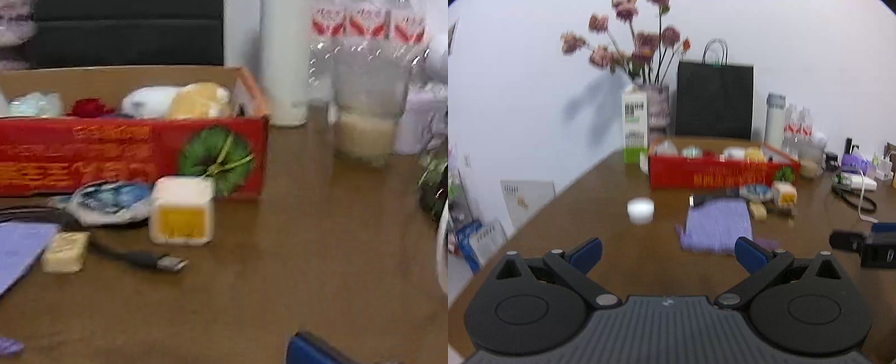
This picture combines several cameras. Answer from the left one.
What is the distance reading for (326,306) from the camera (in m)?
0.277

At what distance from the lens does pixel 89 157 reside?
0.375 m

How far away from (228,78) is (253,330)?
38.2 centimetres

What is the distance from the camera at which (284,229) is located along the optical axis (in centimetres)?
36.0

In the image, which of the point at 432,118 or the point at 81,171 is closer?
the point at 81,171

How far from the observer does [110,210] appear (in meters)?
0.351

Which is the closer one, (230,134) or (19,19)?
(230,134)

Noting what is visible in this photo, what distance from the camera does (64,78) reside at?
574 millimetres

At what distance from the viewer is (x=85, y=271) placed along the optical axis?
29.6 cm

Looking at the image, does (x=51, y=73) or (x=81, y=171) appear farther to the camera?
(x=51, y=73)

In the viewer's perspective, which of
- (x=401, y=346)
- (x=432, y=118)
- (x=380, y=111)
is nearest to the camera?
(x=401, y=346)

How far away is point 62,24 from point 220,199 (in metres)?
0.383

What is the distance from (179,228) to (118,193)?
6.7 centimetres

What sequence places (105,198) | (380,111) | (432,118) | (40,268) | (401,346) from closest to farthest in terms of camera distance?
(401,346) < (40,268) < (105,198) < (380,111) < (432,118)

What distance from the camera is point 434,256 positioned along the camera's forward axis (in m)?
0.334

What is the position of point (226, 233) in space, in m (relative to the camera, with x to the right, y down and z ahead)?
(0.002, 0.036, 0.350)

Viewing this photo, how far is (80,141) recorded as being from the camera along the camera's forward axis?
1.214ft

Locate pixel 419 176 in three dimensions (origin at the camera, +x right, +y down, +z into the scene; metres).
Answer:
(0.199, -0.008, 0.480)

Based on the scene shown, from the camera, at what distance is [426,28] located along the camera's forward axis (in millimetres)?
719

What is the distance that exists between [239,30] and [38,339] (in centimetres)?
59.8

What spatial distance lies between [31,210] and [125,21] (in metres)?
0.356

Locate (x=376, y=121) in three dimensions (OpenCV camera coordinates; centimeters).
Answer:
(15.1, -6.0, 47.6)

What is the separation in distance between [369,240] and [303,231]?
0.049 m
